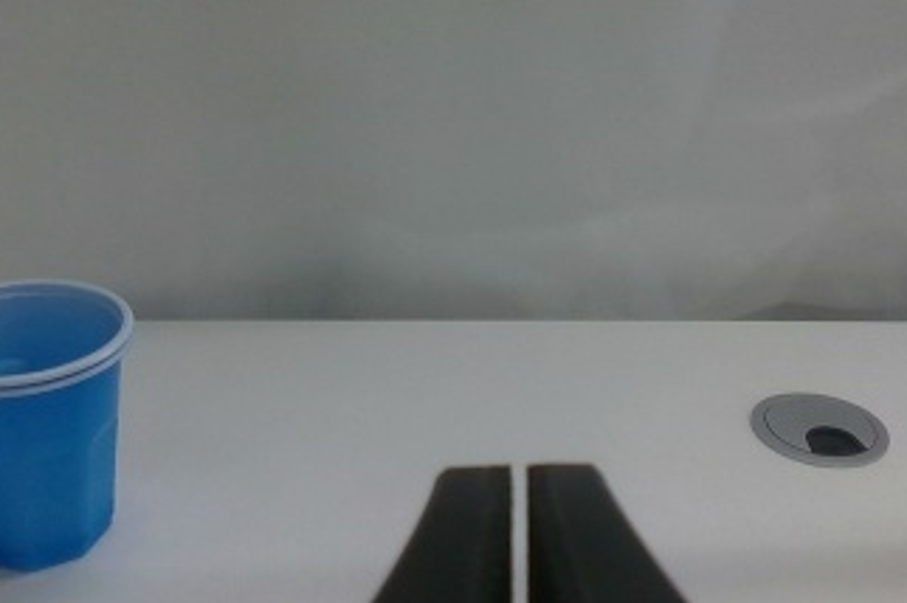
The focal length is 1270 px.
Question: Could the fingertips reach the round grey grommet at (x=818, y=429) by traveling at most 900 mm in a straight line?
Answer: yep

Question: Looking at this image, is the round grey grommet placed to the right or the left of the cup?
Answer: right

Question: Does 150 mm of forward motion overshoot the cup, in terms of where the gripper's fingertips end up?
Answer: nope

